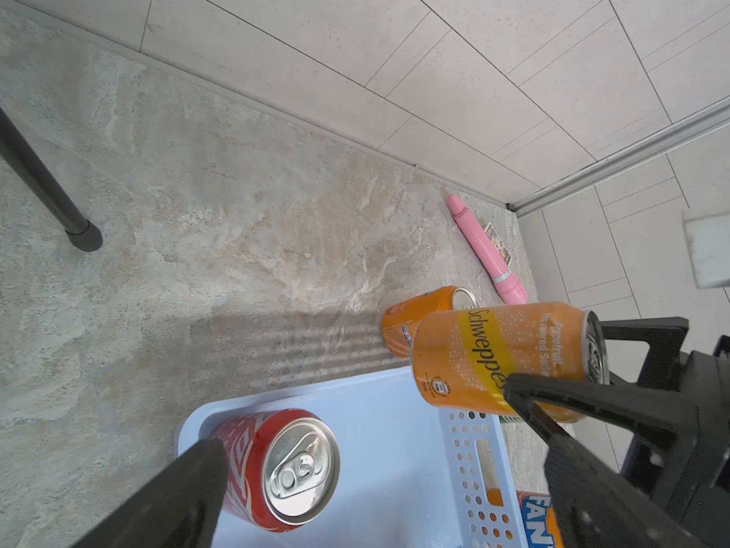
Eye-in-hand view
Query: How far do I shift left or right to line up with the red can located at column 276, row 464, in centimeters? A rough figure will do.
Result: I'd say 6 cm left.
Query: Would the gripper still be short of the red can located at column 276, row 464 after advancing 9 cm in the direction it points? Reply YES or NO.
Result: NO
